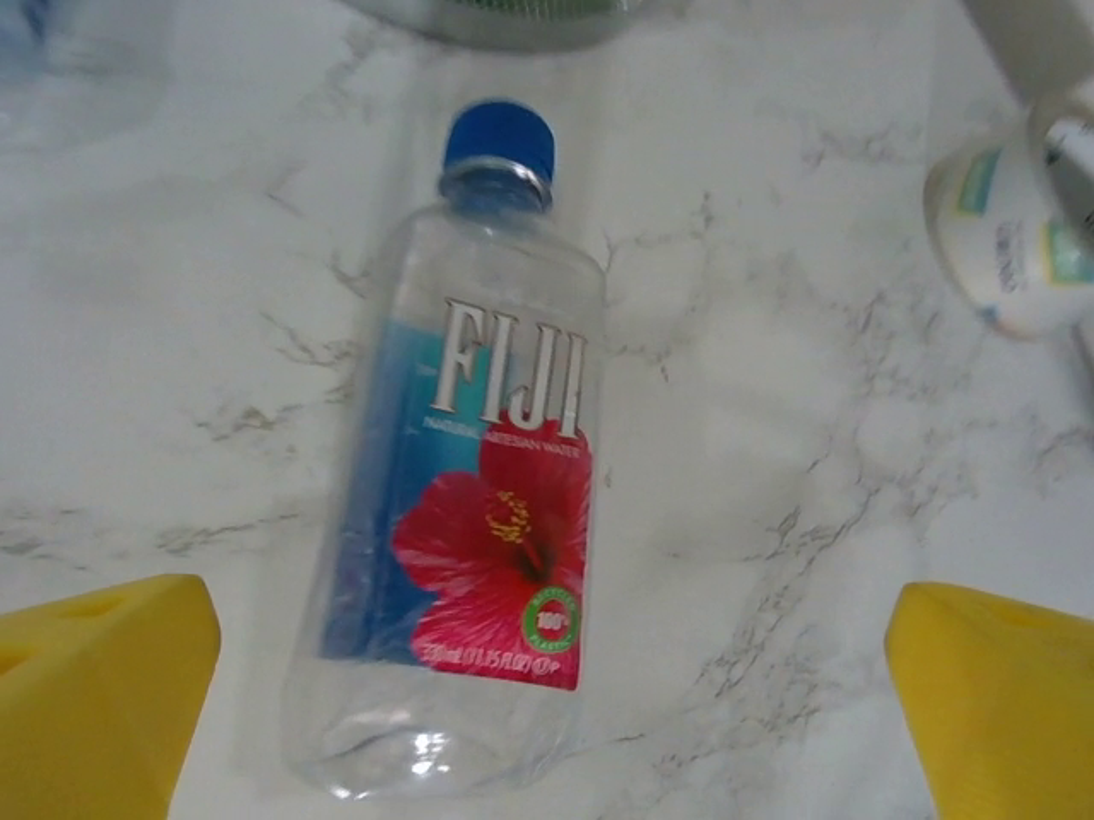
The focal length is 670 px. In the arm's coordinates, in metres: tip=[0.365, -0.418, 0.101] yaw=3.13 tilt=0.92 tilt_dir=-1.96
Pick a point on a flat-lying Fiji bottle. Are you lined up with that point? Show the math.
Flat-lying Fiji bottle: at (470, 496)
Where the gripper would land if lowered vertically: (476, 617)
Gap right in the picture ≈ -0.002 m
Gap up in the picture ≈ 0.023 m
Picture right, in the arm's axes = (cos(yaw), sin(yaw)) = (cos(3.13), sin(3.13)) = (-1.000, 0.012)
Picture up, in the arm's axes = (-sin(yaw), cos(yaw)) = (-0.012, -1.000)
Move = gap right × picture right + gap up × picture up = -0.002 × (-1.000, 0.012) + 0.023 × (-0.012, -1.000) = (0.002, -0.023) m
Goal = tip + move = (0.365, -0.418) + (0.002, -0.023) = (0.367, -0.441) m
Length of the move = √(0.002² + (-0.023)²) = 0.023 m
Lined up (within 0.02 m)? 0.023 ≥ 0.02, so no
